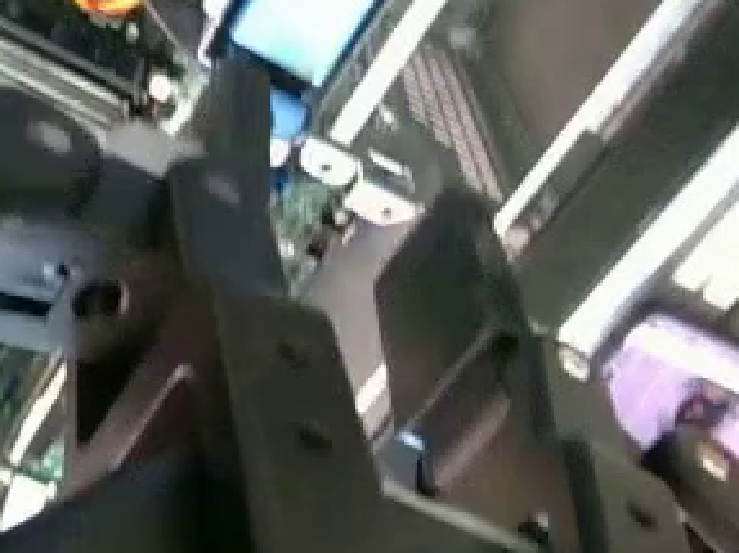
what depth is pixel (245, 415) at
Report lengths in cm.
7.8 cm from the camera.

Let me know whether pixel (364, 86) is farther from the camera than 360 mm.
No

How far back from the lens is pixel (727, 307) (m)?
Estimated at 0.456 m.

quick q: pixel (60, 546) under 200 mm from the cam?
Yes

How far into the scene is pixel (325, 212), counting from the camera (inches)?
15.6 in, roughly.

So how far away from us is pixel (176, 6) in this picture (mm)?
Maybe 285 mm.

